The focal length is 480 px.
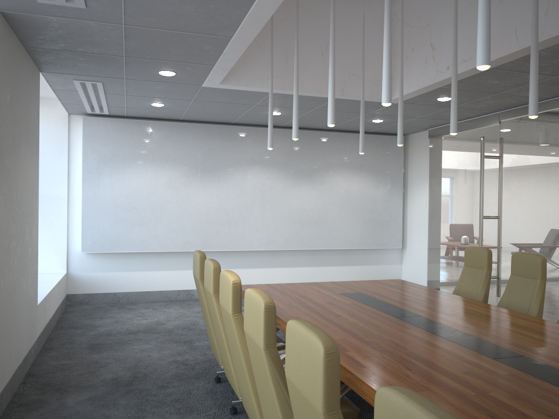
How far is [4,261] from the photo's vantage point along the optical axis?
435 cm

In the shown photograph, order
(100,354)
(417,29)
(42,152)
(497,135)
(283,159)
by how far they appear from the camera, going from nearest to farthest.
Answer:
(100,354)
(417,29)
(497,135)
(42,152)
(283,159)

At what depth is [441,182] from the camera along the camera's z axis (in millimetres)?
9581

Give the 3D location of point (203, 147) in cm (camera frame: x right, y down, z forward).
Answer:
(-147, -120, 939)

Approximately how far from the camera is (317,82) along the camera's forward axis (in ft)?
22.5

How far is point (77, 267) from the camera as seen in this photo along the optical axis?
8.93 m

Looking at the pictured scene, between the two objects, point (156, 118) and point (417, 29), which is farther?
point (156, 118)

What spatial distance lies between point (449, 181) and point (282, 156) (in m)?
3.30

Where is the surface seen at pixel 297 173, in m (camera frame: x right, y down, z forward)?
(0.38, -0.75, 9.97)

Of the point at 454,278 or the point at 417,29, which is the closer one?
the point at 417,29

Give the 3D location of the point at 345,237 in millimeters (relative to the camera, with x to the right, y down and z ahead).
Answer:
(1414, 588, 10317)

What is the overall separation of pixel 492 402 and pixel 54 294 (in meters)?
6.67

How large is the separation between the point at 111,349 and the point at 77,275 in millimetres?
3193

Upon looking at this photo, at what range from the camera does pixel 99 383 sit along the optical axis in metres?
5.05

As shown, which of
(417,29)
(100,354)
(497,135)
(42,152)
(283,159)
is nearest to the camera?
(100,354)

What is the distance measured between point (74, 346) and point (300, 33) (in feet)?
17.1

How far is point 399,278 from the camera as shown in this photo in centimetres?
1095

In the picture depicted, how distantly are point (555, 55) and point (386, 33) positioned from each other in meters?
2.68

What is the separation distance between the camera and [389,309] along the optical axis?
4717mm

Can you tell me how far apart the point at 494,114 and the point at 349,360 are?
6.50 meters

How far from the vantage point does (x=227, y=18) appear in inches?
165

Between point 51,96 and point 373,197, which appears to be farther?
point 373,197

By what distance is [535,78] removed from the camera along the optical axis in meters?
3.87
